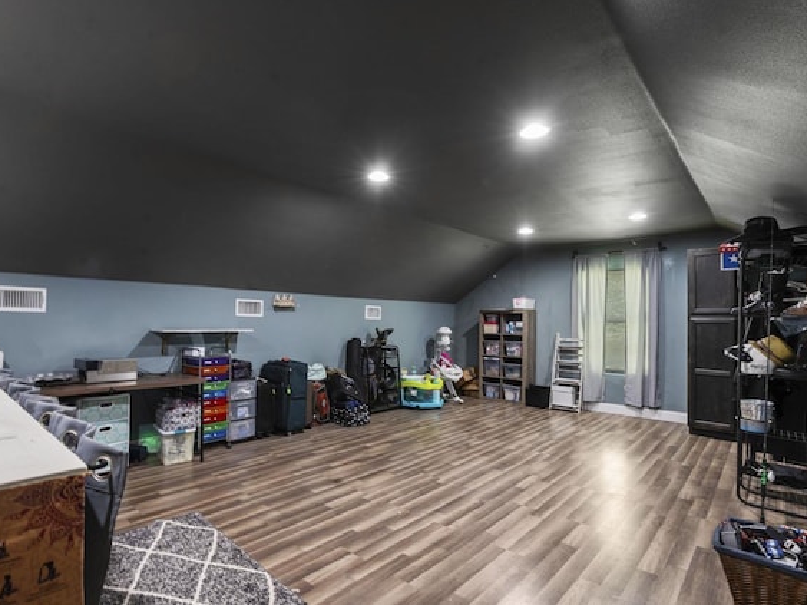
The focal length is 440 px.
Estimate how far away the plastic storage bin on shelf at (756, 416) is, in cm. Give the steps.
Edges: (739, 417), (774, 417)
True size: about 27.0 cm
Size in pixels = 774 - 739 = 35 px
Depth = focal length * true size / size in pixels = 440 * 27.0 / 35 = 339.4 cm
